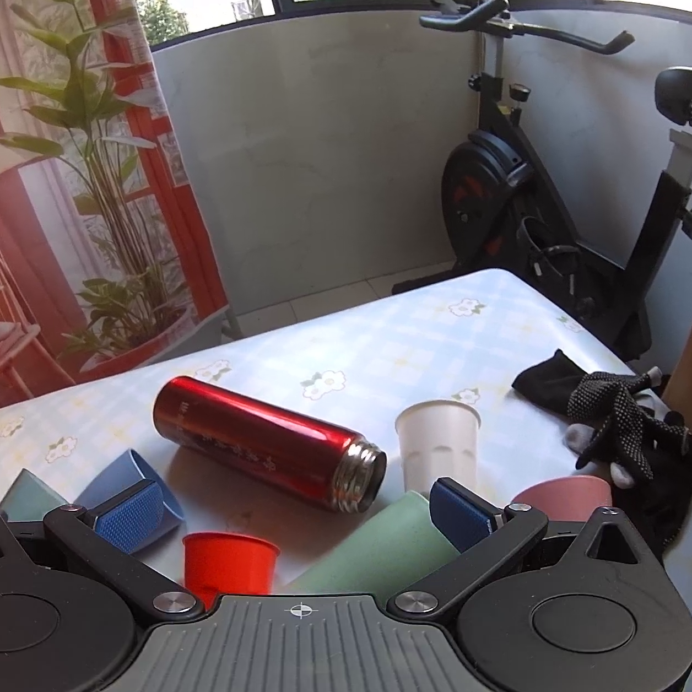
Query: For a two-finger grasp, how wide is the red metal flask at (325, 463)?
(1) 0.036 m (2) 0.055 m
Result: (2)
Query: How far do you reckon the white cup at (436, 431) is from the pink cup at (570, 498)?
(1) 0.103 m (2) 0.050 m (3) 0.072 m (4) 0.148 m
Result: (1)
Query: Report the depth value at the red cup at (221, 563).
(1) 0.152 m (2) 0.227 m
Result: (2)
